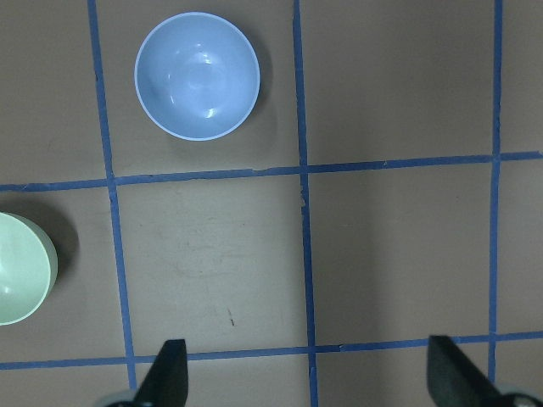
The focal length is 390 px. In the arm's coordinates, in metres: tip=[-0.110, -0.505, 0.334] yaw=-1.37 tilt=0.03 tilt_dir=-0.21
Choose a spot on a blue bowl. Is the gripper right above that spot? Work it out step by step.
Blue bowl: pixel (197, 74)
Going straight down, the gripper lands at: (282, 227)
Offset right in the picture ≈ -0.097 m
Offset up in the picture ≈ 0.189 m
Picture right, in the arm's axes = (cos(yaw), sin(yaw)) = (cos(-1.37), sin(-1.37)) = (0.199, -0.980)
Picture up, in the arm's axes = (-sin(yaw), cos(yaw)) = (0.980, 0.199)
Move = offset right × picture right + offset up × picture up = -0.097 × (0.199, -0.980) + 0.189 × (0.980, 0.199) = (0.166, 0.133) m
Goal = tip + move = (-0.110, -0.505) + (0.166, 0.133) = (0.056, -0.372) m
Distance to move = √(0.166² + 0.133²) = 0.213 m
Lined up (within 0.02 m)? 0.213 ≥ 0.02, so no
